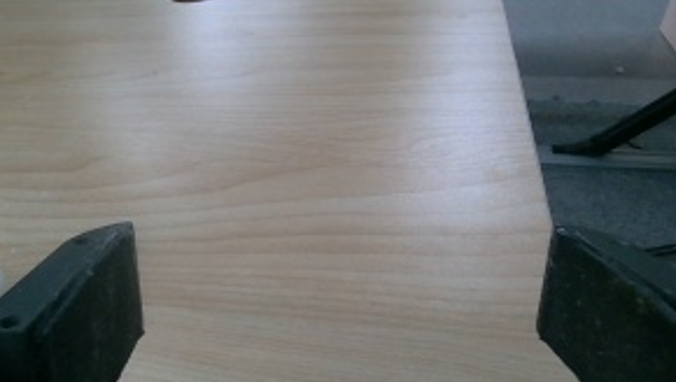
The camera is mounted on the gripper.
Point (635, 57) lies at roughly 1805 millimeters from the camera.
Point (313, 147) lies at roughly 233 millimeters from the camera.
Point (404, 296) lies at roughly 160 millimeters from the camera.
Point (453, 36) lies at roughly 322 millimeters from the camera.
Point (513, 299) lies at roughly 156 millimeters from the camera.
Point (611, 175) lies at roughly 1320 millimeters from the camera.
